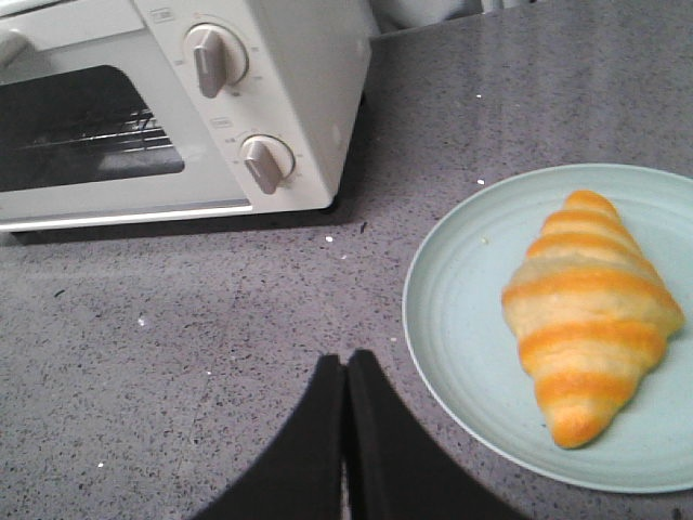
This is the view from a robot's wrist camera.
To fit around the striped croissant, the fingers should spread 8.1 cm.
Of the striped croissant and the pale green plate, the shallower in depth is the striped croissant.
